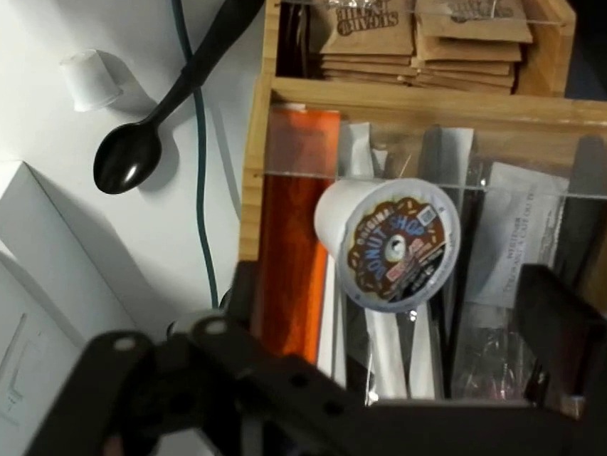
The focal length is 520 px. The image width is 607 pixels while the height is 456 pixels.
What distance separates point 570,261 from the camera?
24.2 cm

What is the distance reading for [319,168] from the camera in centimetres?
20.8

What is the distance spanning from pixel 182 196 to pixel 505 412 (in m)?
0.590

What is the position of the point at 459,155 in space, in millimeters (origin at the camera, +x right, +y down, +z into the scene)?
(69, -32, 233)

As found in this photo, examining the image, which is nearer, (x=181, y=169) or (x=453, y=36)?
(x=453, y=36)

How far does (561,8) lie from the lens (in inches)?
11.50

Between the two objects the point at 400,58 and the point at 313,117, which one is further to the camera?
the point at 400,58

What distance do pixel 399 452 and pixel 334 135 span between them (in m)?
0.164

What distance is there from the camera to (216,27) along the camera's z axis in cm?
46.4

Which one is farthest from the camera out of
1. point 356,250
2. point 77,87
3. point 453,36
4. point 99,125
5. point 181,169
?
point 181,169

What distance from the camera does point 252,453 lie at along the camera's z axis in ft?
0.329

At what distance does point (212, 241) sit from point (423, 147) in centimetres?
51.3

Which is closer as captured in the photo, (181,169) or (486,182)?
(486,182)

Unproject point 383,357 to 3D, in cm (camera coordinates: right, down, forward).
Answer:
(3.6, 5.8, 23.4)

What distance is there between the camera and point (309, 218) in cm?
22.8

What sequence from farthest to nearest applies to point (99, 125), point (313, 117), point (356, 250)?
point (99, 125), point (313, 117), point (356, 250)

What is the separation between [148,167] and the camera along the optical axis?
0.582m

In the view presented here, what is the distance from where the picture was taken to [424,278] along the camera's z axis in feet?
0.652

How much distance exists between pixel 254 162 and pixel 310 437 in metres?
0.124

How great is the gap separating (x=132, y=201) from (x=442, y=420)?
2.032ft

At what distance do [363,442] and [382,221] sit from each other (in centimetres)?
11.7

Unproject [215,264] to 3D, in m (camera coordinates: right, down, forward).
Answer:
(-0.126, 0.053, 0.746)

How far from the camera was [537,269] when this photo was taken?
15.2cm
